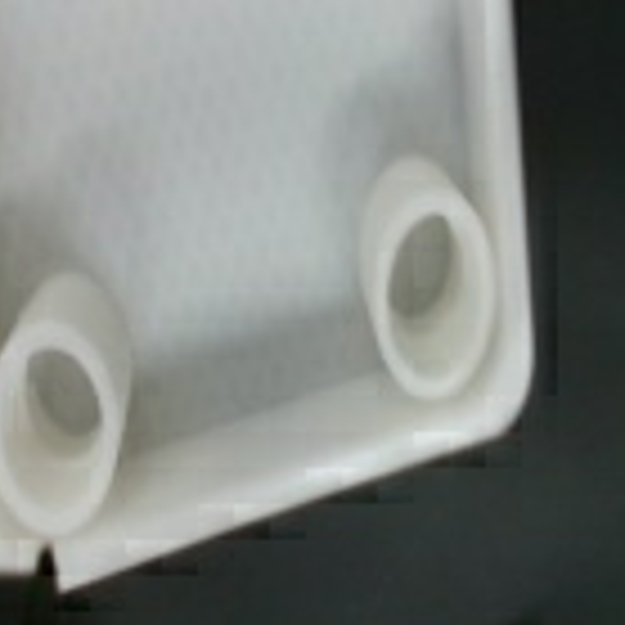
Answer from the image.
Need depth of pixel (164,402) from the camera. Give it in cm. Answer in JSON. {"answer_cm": 21}
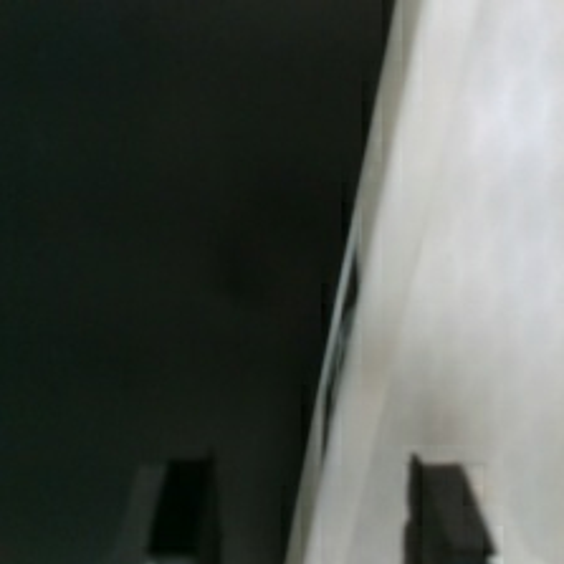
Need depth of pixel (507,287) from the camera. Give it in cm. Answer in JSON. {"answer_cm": 8}
